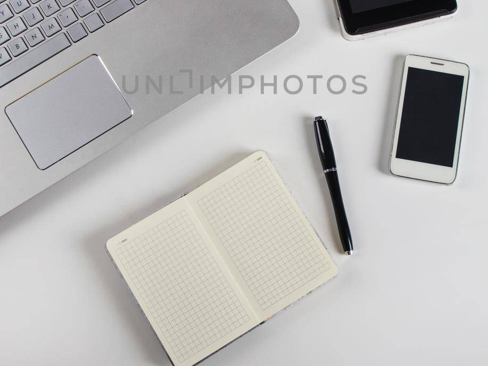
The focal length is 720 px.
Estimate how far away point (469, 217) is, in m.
0.719
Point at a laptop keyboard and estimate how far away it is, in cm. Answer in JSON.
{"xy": [41, 6], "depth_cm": 70.5}
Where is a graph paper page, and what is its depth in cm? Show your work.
Position in the image: (262, 235)
Opposite edges: (224, 172), (300, 296)
Apparent span = √((300 − 224)² + (296 − 172)²) = 145 px
True span ≈ 14.2 cm
Depth = focal length × true span ÷ apparent span = 720 × 14.2 ÷ 145 = 70.5 cm
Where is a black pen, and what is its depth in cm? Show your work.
Position in the image: (332, 179)
Opposite edges: (317, 116), (349, 252)
Apparent span = √((349 − 317)² + (252 − 116)²) = 140 px
True span ≈ 14.0 cm
Depth = focal length × true span ÷ apparent span = 720 × 14.0 ÷ 140 = 72.0 cm
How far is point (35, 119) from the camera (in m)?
0.691
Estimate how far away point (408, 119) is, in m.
0.726
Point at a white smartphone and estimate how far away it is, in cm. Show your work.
Position in the image: (429, 119)
Opposite edges: (422, 179), (436, 59)
Apparent span = √((436 − 422)² + (179 − 59)²) = 121 px
True span ≈ 12.1 cm
Depth = focal length × true span ÷ apparent span = 720 × 12.1 ÷ 121 = 72.0 cm
